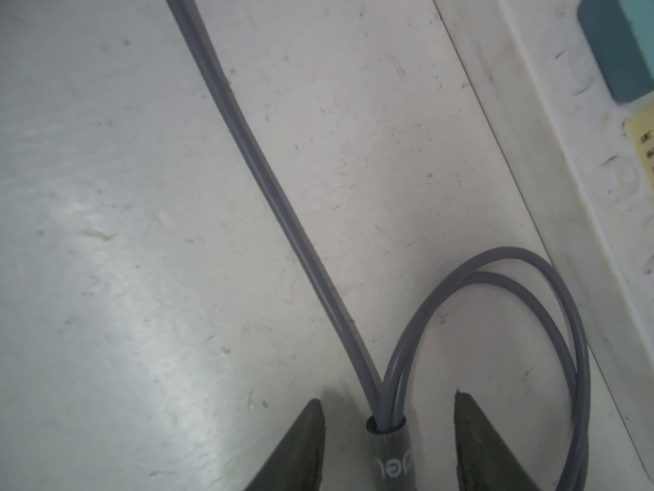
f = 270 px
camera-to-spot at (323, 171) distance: 11cm
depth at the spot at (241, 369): 10cm
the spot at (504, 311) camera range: 12cm
